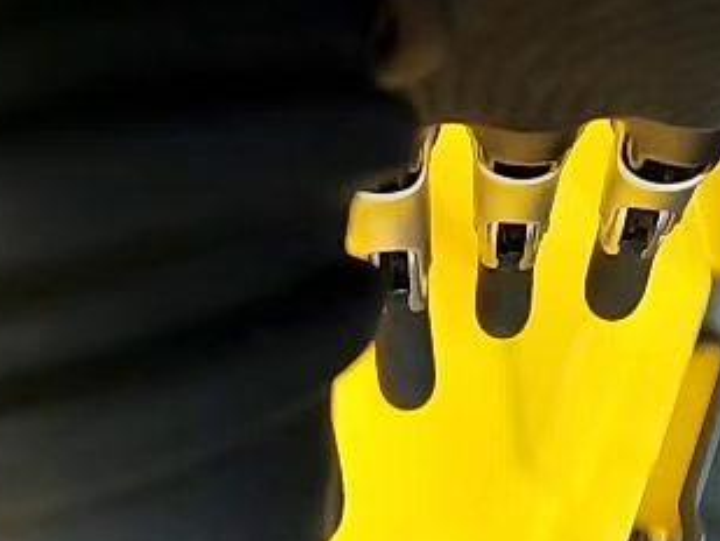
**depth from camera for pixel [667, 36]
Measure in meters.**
0.068 meters

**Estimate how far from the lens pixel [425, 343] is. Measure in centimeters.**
17.1 centimeters

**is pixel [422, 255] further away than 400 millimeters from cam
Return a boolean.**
false

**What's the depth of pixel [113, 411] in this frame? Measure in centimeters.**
5.4 centimeters

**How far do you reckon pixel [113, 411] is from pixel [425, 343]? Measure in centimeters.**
12.2 centimeters

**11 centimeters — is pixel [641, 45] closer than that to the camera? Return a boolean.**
true

